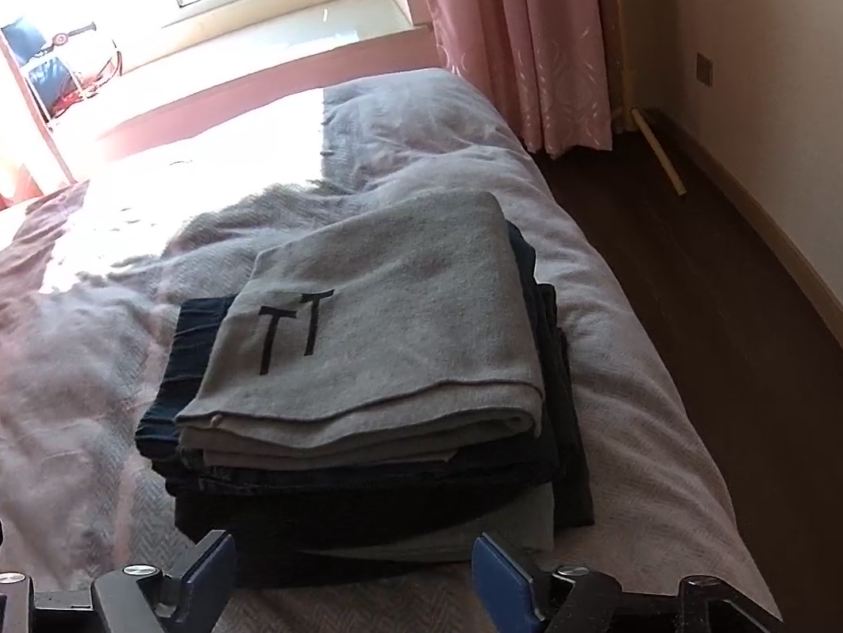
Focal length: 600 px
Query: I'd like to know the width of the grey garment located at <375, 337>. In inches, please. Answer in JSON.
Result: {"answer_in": 9.5}
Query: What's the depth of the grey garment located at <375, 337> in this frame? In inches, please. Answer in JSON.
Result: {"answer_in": 16.6}
